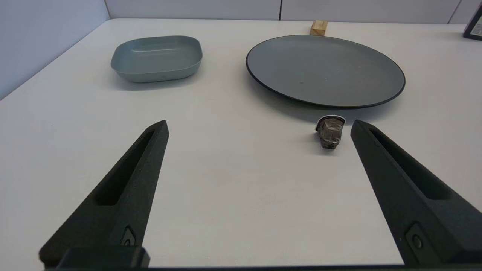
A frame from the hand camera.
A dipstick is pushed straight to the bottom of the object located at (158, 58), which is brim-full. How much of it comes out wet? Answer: 2.0 cm
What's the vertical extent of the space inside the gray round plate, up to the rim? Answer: 1.5 cm
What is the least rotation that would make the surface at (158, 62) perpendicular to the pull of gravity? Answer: 2 degrees
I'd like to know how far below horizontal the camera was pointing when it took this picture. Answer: 42 degrees
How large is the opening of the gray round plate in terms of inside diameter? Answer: 20.2 cm
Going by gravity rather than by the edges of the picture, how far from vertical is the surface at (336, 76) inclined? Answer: 89 degrees
